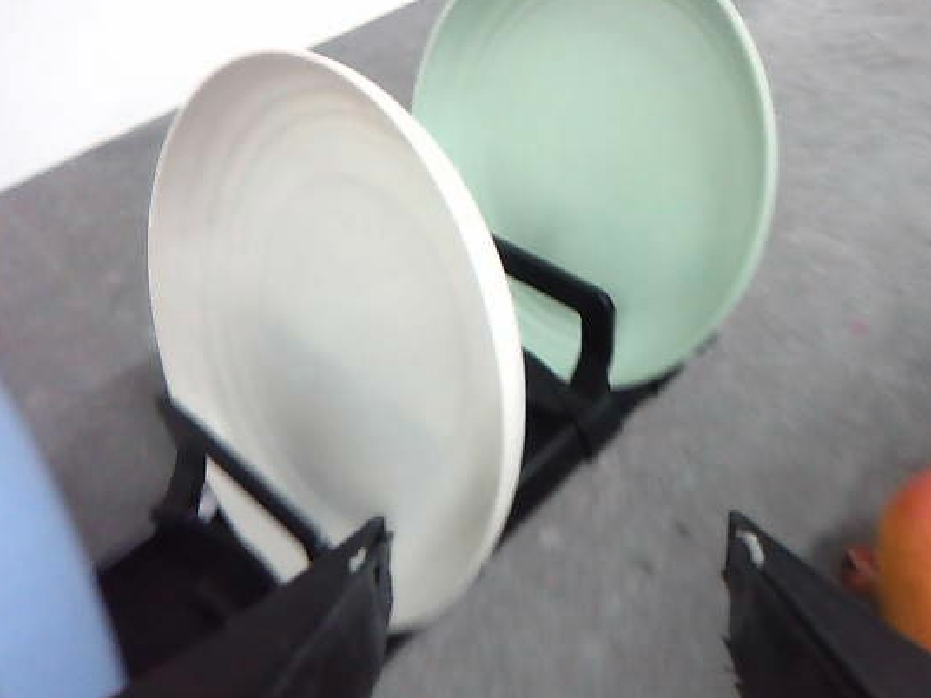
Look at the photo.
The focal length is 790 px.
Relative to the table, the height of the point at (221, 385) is 0.047 m.
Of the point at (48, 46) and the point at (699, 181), the point at (48, 46) is lower.
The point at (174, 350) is 0.061 m above the table.
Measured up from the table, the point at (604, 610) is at 0.000 m.
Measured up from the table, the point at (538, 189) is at 0.076 m.
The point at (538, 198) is 0.073 m above the table.
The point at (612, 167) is 0.097 m above the table.
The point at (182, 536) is 0.019 m above the table.
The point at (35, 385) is 0.000 m above the table.
